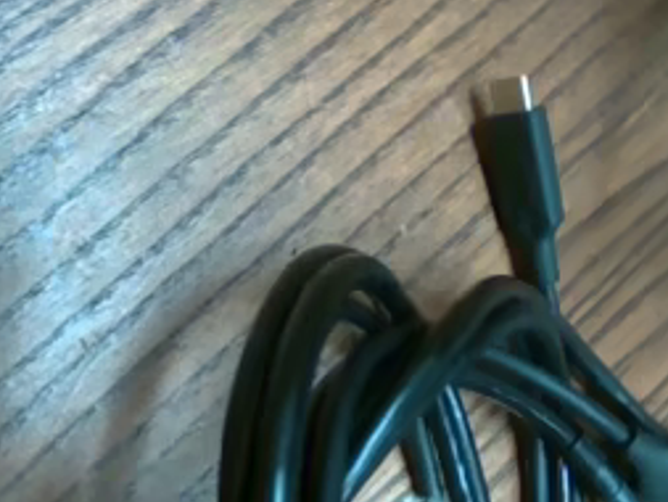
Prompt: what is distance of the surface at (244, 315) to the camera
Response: 0.147 metres

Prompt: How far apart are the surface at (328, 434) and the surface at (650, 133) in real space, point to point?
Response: 0.120 metres

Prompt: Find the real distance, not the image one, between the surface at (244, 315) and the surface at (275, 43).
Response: 0.049 metres

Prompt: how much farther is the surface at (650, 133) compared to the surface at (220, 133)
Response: 0.047 metres

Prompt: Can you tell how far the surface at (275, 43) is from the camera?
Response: 0.153 metres

